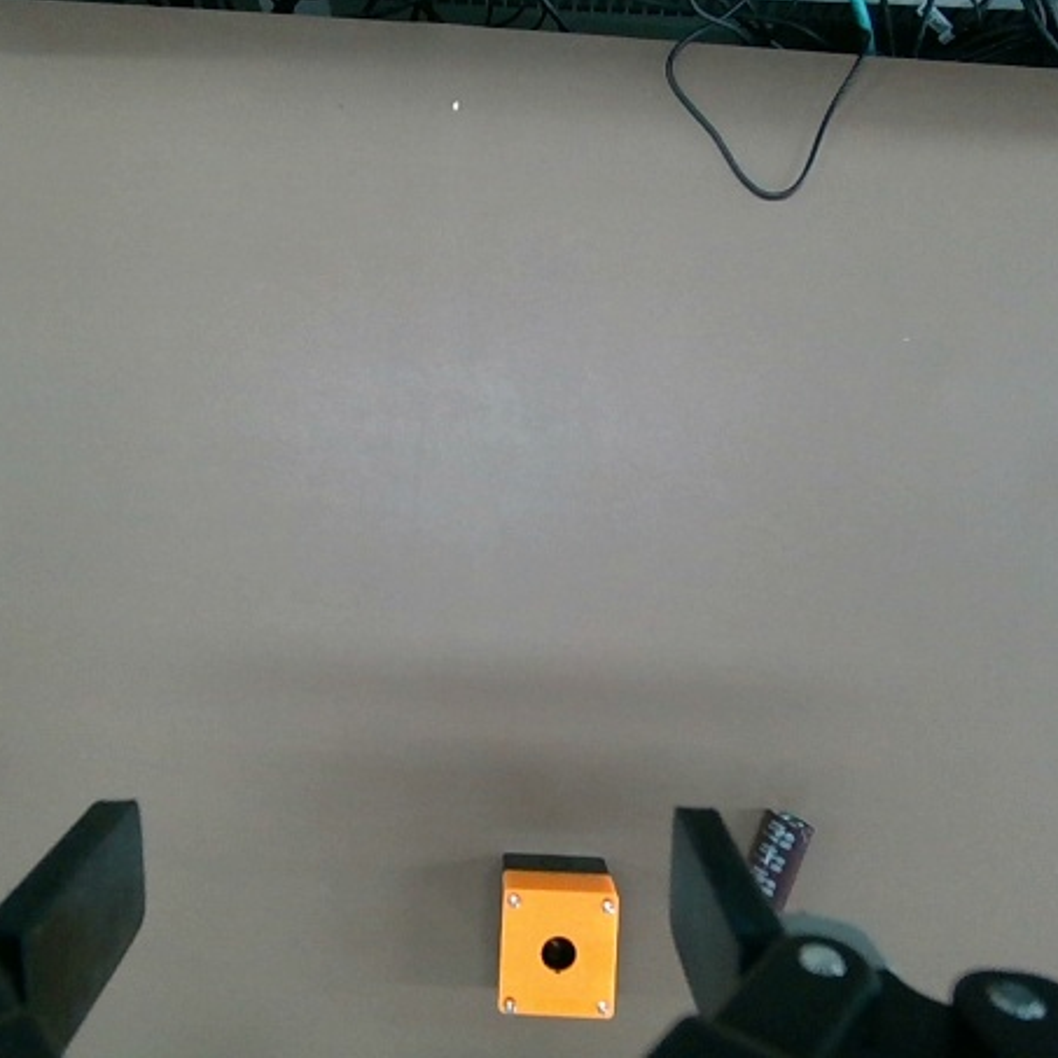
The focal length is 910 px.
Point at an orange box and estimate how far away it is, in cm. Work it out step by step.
Position in the image: (559, 900)
Endpoints: (503, 934), (617, 938)
Size in the image = √((617 - 503)² + (938 - 934)²) = 114 px
Real size ≈ 7.1 cm
Depth = focal length × real size / size in the image = 910 × 7.1 / 114 = 56.7 cm
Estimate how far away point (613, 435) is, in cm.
62.4
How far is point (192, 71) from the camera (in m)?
0.632
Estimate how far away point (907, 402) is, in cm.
62.2
